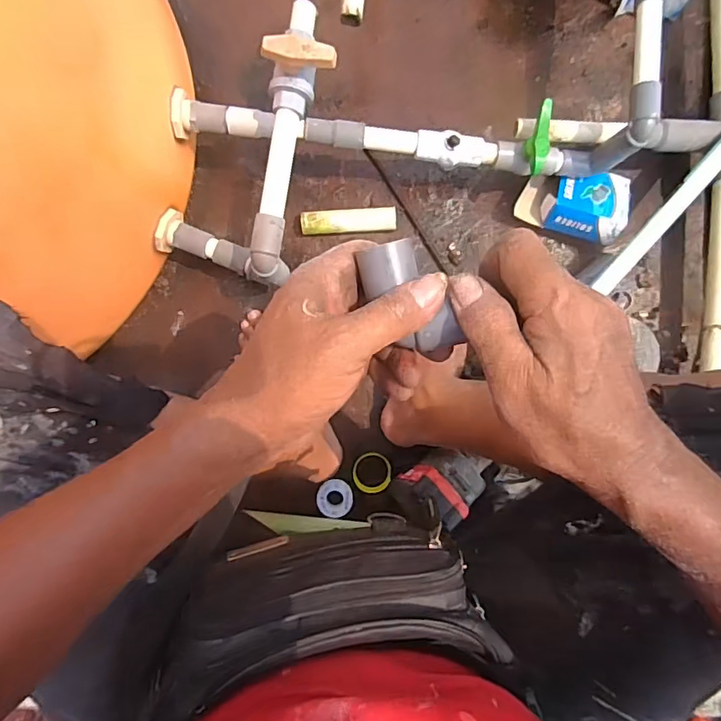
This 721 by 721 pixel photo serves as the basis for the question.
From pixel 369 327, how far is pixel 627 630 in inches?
11.89

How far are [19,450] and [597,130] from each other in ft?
2.367

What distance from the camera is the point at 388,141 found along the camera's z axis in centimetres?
64.6

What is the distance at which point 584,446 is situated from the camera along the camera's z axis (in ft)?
0.804

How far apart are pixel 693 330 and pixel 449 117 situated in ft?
1.558

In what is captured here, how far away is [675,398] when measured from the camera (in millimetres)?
397

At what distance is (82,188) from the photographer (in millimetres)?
459

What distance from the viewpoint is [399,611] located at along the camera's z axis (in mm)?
329

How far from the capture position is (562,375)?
0.780ft

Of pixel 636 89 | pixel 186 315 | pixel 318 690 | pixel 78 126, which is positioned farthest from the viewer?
pixel 186 315

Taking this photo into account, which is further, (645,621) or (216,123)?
(216,123)

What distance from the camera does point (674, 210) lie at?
2.154ft

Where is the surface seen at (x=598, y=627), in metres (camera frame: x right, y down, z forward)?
(0.175, 0.196, 0.371)

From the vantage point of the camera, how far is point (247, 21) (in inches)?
29.78

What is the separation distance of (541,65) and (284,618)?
2.650ft

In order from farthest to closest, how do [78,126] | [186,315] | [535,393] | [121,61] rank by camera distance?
1. [186,315]
2. [121,61]
3. [78,126]
4. [535,393]

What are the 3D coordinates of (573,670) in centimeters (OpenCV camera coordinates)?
(15.9, 23.2, 37.9)

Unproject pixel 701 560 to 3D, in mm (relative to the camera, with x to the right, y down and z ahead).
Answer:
(163, 96, 243)

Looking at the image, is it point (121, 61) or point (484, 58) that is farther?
point (484, 58)

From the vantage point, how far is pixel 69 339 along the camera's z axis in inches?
23.87

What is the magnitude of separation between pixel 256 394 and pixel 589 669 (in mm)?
332

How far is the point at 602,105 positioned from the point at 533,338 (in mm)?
680

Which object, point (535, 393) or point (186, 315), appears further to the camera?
point (186, 315)
